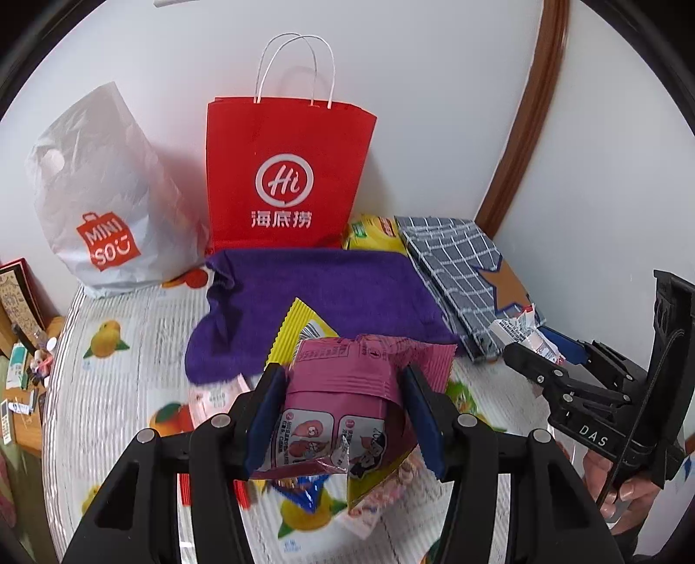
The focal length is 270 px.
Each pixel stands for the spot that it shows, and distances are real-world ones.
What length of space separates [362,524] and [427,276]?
406mm

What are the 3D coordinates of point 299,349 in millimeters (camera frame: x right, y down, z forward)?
(-20, 22, 123)

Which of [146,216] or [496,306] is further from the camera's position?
[496,306]

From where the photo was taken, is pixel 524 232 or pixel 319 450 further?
pixel 524 232

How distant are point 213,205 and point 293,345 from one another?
0.313 metres

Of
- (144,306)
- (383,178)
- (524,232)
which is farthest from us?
(524,232)

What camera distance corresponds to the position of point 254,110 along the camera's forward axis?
25.8cm

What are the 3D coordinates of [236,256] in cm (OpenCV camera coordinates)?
(-17.3, -7.2, 40.5)

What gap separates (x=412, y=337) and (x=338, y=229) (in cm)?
21.4

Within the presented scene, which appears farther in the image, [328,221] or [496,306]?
[496,306]

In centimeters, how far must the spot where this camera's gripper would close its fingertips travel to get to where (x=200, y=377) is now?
22.0

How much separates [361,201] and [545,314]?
550 millimetres

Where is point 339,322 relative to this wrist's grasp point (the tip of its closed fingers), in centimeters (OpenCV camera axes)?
(-0.5, -0.3, 26.0)

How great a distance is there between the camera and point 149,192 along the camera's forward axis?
254 millimetres

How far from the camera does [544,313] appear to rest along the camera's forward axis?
0.555 m

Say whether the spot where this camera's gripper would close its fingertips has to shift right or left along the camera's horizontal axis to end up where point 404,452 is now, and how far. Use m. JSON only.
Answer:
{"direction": "right", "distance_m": 0.029}

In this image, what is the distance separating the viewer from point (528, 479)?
0.154 ft

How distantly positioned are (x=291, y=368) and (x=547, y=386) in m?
0.159

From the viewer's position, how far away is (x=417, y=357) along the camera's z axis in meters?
0.123

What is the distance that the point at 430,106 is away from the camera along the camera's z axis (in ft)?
1.392

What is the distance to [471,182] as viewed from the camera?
0.602 m

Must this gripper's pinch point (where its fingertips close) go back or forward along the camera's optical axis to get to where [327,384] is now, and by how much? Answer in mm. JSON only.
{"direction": "back", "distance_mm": 32}

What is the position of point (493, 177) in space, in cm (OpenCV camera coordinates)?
(42.1, -34.6, 60.3)

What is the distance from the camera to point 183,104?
0.945 feet

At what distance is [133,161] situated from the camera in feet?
0.697

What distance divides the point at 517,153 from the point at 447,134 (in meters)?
0.225

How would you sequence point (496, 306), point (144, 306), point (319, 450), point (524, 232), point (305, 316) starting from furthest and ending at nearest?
point (524, 232) → point (496, 306) → point (144, 306) → point (305, 316) → point (319, 450)
